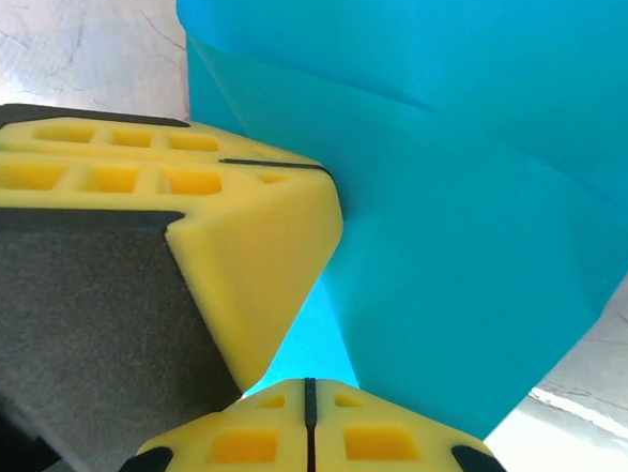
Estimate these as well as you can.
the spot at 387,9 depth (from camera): 6.7 centimetres
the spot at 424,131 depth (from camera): 7.2 centimetres
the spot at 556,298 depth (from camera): 7.1 centimetres
